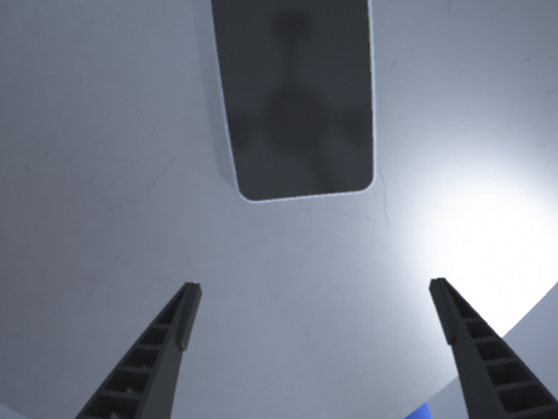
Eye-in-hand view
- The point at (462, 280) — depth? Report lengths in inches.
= 9.0
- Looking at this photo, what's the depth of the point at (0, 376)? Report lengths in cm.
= 30.8
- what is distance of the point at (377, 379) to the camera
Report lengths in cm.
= 27.9
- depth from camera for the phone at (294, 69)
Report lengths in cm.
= 16.6
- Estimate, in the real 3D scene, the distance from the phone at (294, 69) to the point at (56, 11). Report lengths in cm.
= 13.5
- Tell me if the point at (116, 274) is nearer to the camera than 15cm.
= no
